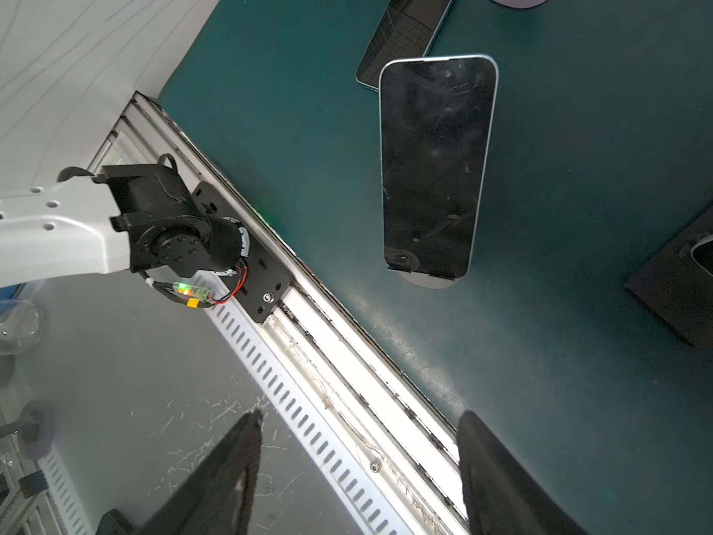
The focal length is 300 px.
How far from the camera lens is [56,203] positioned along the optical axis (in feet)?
0.74

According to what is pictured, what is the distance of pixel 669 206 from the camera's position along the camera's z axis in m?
0.25

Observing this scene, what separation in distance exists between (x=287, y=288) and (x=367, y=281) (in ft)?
0.32

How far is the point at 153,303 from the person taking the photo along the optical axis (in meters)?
0.43

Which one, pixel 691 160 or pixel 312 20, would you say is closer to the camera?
pixel 691 160

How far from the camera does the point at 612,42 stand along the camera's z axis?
0.28 meters

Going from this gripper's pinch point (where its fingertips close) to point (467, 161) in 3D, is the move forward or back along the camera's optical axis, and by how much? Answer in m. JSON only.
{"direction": "forward", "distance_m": 0.099}

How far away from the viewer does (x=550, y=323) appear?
0.27 m

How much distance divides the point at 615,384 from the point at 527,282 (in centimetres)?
10.2

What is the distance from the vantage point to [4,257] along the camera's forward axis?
0.20 metres

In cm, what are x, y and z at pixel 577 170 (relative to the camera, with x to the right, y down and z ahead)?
(20.6, -8.5, 27.6)

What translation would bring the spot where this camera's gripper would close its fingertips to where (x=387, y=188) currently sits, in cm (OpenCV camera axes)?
(2.4, -10.3, 12.8)

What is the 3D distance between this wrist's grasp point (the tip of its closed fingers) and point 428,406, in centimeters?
23.5

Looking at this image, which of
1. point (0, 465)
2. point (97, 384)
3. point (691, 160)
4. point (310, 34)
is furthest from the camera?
point (0, 465)

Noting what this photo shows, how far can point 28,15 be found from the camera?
1.186 feet

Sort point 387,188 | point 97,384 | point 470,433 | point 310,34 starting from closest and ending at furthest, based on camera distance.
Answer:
point 470,433 < point 387,188 < point 310,34 < point 97,384

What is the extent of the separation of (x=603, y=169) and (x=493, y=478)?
1.002 ft

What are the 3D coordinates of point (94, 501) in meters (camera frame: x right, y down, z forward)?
(-0.368, 0.306, 0.435)

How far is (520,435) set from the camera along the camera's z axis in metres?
0.27

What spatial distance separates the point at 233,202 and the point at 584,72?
41.2 cm

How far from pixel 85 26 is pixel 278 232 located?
37.7cm

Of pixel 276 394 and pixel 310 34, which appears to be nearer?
pixel 276 394

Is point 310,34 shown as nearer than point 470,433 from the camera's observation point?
No

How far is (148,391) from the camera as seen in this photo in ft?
1.38

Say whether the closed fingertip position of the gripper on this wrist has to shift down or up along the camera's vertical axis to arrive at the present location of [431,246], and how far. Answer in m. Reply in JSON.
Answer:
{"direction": "up", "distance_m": 0.064}

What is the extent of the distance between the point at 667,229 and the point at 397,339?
0.823 feet

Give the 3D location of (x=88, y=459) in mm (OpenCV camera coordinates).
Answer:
(-388, 259, 447)
